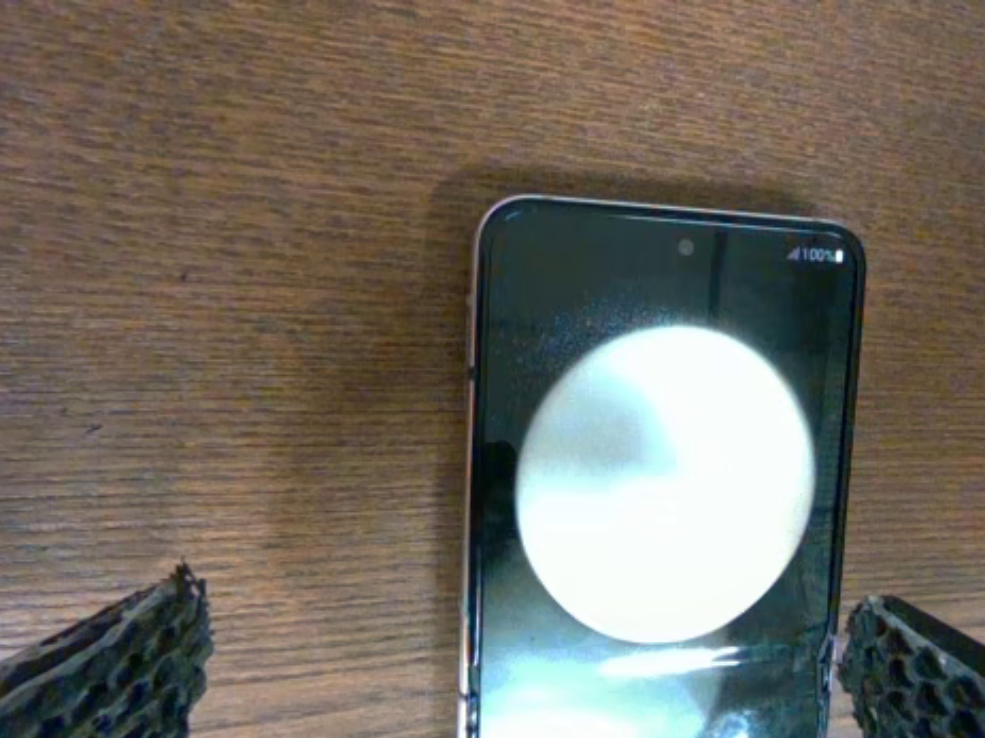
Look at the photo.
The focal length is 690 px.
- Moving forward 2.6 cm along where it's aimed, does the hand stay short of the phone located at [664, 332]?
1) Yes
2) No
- 1
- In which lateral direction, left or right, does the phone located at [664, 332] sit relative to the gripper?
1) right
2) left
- 1
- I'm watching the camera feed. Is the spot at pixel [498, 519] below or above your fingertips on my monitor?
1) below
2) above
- 2
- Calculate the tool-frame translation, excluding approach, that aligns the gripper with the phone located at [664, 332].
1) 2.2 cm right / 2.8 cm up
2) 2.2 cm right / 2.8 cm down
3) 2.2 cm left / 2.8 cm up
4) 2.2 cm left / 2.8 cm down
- 1
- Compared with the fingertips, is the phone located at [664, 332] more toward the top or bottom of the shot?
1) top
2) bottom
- 1
